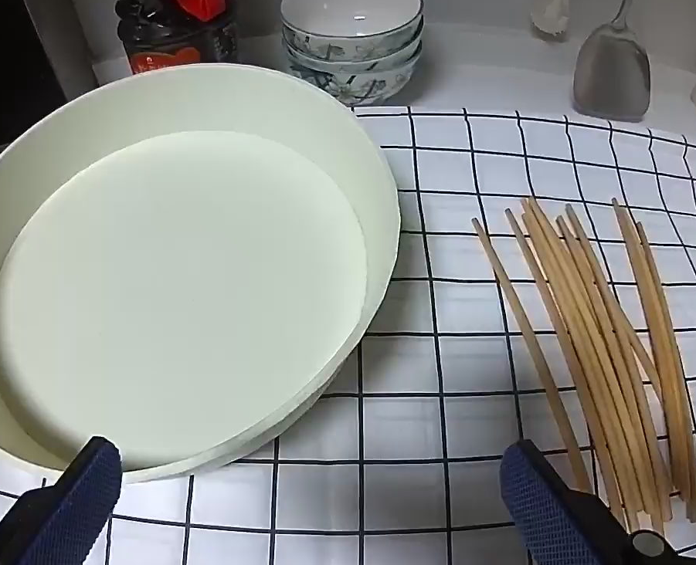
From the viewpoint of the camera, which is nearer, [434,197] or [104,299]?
[104,299]

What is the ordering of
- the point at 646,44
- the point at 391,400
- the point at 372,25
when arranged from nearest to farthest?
the point at 391,400 < the point at 372,25 < the point at 646,44

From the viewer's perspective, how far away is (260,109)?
320mm

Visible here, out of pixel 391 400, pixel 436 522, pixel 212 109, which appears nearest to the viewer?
pixel 436 522

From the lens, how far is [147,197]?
305 millimetres

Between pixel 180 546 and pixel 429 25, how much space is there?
0.477 meters

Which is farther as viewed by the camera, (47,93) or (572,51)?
(572,51)

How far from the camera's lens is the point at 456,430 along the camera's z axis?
0.250m

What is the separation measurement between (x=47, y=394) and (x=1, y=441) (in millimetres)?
60

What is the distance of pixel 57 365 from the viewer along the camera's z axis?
23.8 cm

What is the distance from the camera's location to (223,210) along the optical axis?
0.299m

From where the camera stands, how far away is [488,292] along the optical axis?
0.982ft

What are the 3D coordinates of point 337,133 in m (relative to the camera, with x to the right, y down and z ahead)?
(-0.005, -0.093, 0.284)

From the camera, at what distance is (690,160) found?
1.190ft

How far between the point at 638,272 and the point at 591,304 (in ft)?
0.199

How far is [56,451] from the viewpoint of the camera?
0.209 m

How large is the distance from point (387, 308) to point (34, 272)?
23.9 centimetres

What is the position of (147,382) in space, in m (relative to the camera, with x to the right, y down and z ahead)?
(-0.108, 0.053, 0.235)

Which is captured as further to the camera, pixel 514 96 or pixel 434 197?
pixel 514 96

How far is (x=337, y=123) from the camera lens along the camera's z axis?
279mm

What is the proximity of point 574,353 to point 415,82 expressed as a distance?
0.953ft

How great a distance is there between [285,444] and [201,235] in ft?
0.456

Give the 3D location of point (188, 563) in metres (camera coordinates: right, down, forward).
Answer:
(-0.080, 0.145, 0.203)
